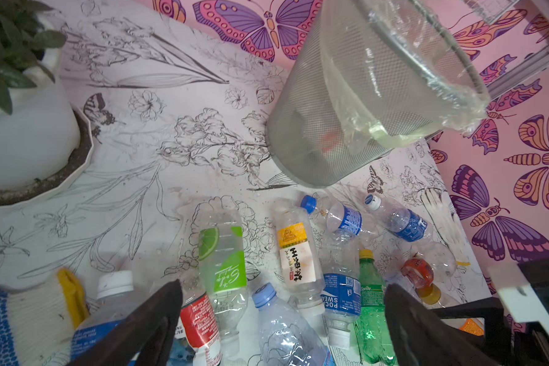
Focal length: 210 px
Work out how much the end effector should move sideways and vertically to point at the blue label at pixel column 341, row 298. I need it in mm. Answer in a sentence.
Lining up the fingers on the blue label at pixel column 341, row 298 means moving them 87mm to the right and 204mm down.
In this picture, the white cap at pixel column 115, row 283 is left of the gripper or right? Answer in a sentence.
The white cap at pixel column 115, row 283 is positioned to the gripper's left.
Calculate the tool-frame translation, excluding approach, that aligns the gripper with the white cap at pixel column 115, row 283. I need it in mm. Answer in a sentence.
To line the gripper up with the white cap at pixel column 115, row 283 in its own frame, it should move 175mm to the left and 102mm down.
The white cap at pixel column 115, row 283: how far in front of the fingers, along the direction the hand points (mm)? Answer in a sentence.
The forward offset of the white cap at pixel column 115, row 283 from the gripper's fingertips along the tool axis is 84mm.
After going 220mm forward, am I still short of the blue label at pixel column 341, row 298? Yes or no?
No
